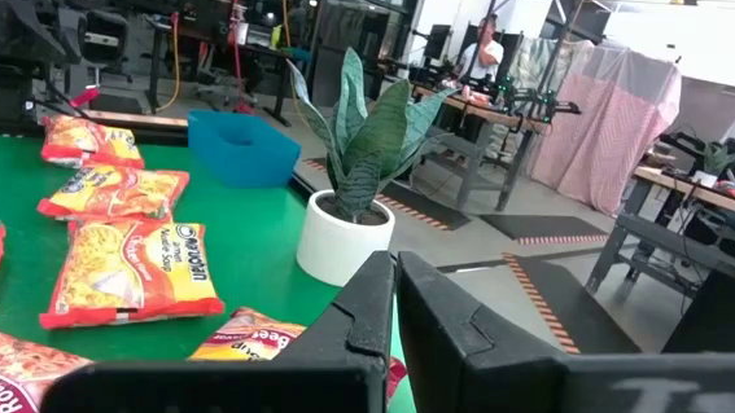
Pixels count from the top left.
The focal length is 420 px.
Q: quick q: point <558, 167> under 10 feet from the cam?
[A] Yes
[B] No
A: [B]
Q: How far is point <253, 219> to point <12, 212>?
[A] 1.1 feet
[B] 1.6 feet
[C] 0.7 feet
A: [C]
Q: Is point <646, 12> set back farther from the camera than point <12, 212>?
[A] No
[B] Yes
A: [B]
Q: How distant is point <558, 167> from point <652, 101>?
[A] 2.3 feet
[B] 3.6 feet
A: [B]
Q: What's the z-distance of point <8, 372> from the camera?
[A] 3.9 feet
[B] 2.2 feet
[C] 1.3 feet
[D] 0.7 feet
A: [D]
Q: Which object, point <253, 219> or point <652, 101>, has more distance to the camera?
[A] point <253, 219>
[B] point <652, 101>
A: [B]
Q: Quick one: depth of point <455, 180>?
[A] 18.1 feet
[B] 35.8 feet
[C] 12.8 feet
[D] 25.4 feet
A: [C]
